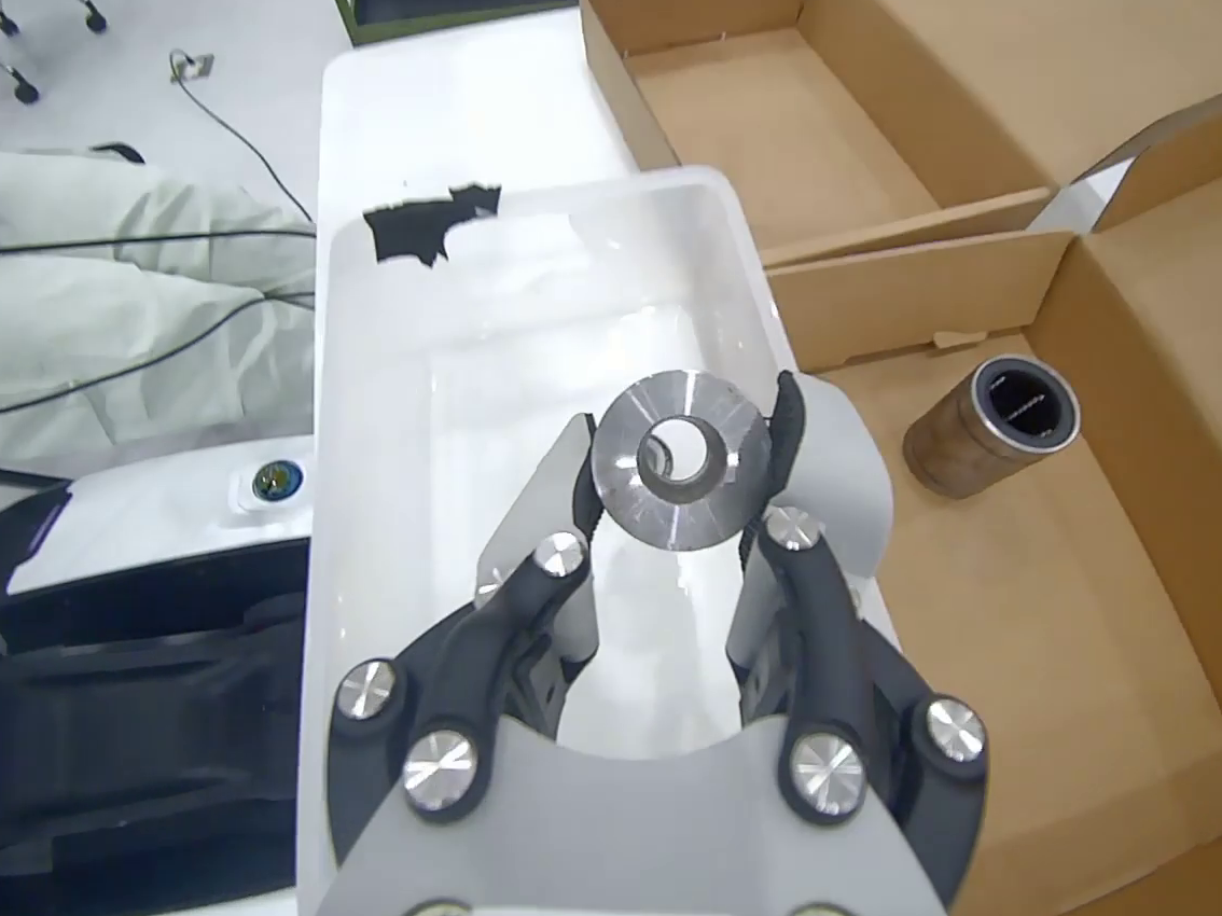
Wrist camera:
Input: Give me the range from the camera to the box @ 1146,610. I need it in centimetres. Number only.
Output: 25.1
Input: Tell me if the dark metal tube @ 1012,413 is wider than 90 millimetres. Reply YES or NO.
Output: NO
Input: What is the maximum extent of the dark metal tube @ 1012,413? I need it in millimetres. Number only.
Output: 85
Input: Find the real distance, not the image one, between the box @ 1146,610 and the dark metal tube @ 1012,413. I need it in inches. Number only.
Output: 5.2
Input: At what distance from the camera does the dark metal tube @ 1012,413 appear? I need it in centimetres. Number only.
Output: 24.6
